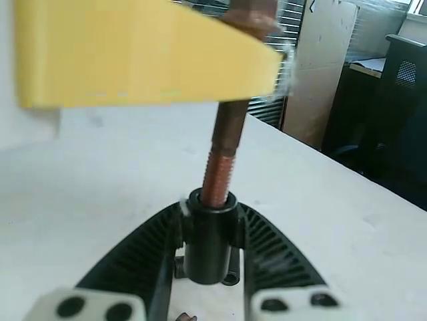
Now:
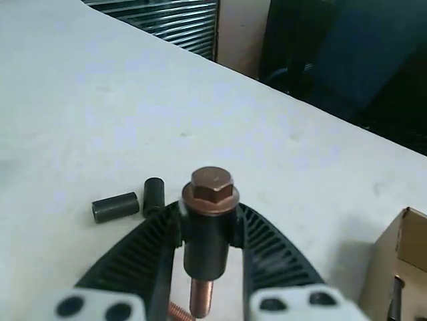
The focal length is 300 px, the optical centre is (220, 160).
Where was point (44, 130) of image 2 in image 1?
[134, 180]
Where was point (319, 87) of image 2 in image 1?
[394, 170]
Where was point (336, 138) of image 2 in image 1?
[413, 226]
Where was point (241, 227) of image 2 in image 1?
on the gripper
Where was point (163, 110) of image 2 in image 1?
[237, 174]
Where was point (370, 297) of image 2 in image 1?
out of view
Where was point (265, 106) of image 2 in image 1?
[336, 183]
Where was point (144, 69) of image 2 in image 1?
hidden
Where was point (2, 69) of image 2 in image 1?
[106, 123]
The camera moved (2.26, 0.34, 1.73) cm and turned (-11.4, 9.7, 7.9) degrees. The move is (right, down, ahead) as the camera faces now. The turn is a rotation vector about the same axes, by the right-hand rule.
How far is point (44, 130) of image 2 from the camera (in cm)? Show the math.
In image 1: (134, 180)
Lens distortion: small
Without the rotation = (134, 180) rotated by (11.4, -9.7, -7.9) degrees = (75, 136)
Parallax in x = 75 - 44 = 31 px
Pixels from centre = 75 - 220 = -145 px
Depth = (focal length * move right - pixels from centre * move ahead) / parallax = (300 * 2.26 - (-145) * 1.73) / 31 = (678 - (-250.85)) / 31 = 928.85 / 31 = 30.0 cm
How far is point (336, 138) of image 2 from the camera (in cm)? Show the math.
In image 1: (413, 226)
Lens distortion: small
Without the rotation = (413, 226) rotated by (11.4, -9.7, -7.9) degrees = (348, 141)
Parallax in x = 348 - 336 = 12 px
Pixels from centre = 348 - 220 = 128 px
Depth = (focal length * move right - pixels from centre * move ahead) / parallax = (300 * 2.26 - 128 * 1.73) / 12 = (678 - 221.44) / 12 = 456.56 / 12 = 38.0 cm
